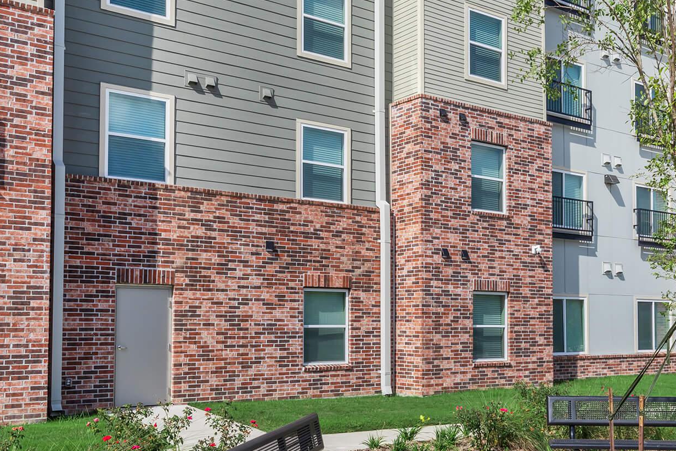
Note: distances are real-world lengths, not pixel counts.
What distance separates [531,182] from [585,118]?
4143 millimetres

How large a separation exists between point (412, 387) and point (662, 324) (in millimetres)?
10328

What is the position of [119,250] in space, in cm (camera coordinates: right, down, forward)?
(-397, 50, 1340)

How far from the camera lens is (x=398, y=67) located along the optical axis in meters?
17.3

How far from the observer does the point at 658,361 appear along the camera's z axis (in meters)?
21.0

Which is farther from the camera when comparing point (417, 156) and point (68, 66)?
point (417, 156)

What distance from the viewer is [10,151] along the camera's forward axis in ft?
39.7

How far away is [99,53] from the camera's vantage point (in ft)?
45.6

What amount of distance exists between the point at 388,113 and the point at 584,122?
275 inches

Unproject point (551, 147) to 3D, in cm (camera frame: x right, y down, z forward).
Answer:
(595, -215, 1900)

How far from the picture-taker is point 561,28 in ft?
65.7

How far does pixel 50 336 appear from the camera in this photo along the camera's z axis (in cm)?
1242

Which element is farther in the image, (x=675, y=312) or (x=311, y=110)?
(x=675, y=312)

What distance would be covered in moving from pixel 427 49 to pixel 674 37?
36.4 ft

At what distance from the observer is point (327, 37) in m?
16.6

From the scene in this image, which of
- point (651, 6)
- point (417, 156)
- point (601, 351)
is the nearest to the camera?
point (651, 6)

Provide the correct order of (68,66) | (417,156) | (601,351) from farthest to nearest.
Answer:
(601,351), (417,156), (68,66)

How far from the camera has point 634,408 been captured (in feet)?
25.9

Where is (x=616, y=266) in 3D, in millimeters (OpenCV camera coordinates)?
(8544, 1248, 20482)

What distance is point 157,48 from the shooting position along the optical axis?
14.4 meters

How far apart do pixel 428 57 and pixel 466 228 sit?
409cm

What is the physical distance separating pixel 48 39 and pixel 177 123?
2.69 meters
